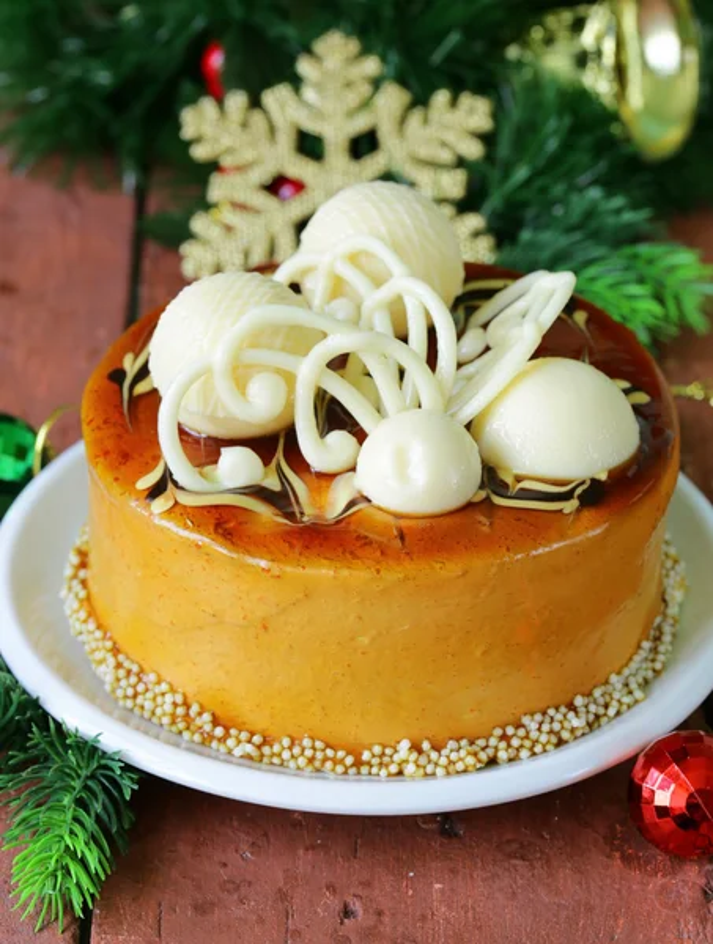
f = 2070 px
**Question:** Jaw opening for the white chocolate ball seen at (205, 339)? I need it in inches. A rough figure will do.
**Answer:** 2 in

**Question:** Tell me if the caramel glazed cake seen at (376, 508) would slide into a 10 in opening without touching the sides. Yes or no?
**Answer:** Yes

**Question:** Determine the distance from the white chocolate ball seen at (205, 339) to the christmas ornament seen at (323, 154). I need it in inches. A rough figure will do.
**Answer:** 12 in

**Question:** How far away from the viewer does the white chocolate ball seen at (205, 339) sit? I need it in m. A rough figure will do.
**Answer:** 0.60 m

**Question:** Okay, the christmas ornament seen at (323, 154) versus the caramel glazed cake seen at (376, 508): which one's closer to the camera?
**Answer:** The caramel glazed cake

